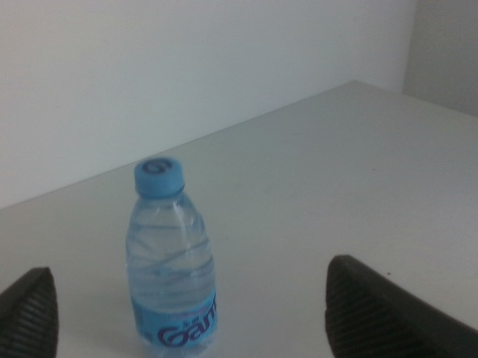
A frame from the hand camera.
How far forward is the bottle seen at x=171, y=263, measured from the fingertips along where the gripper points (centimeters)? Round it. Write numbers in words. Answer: Fifteen centimetres.
